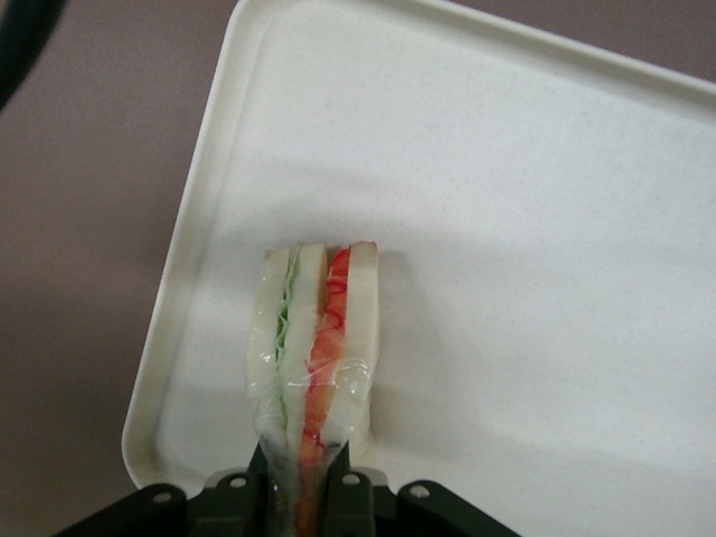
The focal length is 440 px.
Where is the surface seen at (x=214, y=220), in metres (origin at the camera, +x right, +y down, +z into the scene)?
(-0.070, -0.025, 0.205)

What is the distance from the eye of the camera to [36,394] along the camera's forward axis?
0.239 m

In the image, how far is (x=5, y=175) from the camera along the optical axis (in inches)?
8.75

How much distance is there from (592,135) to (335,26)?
0.115m

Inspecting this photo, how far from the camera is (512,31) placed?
0.559 feet

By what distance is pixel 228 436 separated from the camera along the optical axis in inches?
8.65

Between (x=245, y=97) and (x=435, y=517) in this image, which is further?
(x=245, y=97)

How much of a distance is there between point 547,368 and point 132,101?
227 mm

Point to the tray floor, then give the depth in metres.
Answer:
(527,224), 0.181 metres

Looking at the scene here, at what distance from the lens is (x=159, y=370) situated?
0.221 m

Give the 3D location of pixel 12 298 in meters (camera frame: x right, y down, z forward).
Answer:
(-0.188, 0.013, 0.232)

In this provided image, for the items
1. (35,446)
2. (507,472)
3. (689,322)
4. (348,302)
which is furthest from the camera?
(35,446)

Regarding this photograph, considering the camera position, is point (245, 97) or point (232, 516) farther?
point (245, 97)

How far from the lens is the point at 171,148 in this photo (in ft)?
0.671

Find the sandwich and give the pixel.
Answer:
(313, 335)

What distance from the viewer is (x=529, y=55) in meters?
0.172

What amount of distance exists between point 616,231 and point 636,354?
0.053m

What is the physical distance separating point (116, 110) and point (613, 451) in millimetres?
277

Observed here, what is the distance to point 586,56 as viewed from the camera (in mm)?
168
